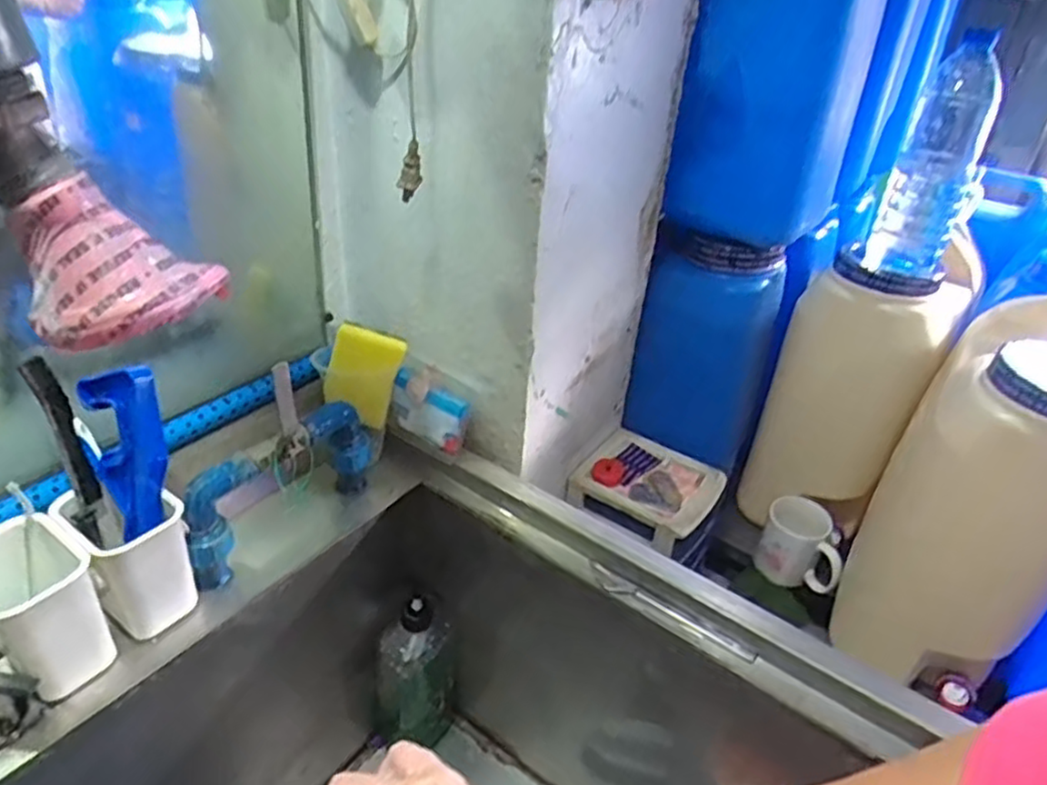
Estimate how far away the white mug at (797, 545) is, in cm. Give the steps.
Edge pixels: (797, 495), (797, 587)
Real size ~ 12.4 cm
Apparent size = 587 - 495 = 92 px
Focal length ~ 710 px
Depth = focal length * real size / apparent size = 710 * 12.4 / 92 = 95.7 cm
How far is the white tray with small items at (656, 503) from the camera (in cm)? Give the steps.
Edge pixels: (589, 457), (705, 520)
Real size ~ 17.0 cm
Apparent size = sqrt((705 - 589)**2 + (520 - 457)**2) = 132 px
Depth = focal length * real size / apparent size = 710 * 17.0 / 132 = 91.4 cm
